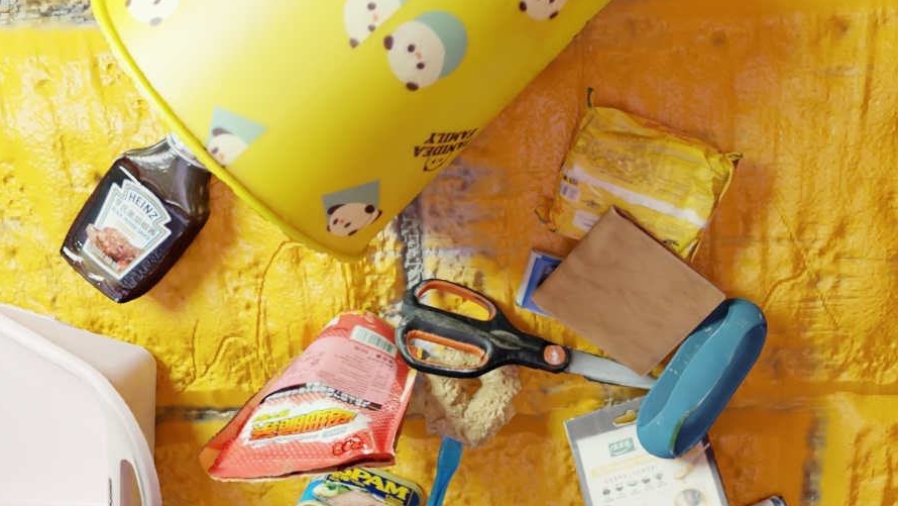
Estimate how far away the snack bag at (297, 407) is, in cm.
68.6
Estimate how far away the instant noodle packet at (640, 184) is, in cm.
70.0
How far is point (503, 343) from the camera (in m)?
0.74
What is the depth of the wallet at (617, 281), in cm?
71.2
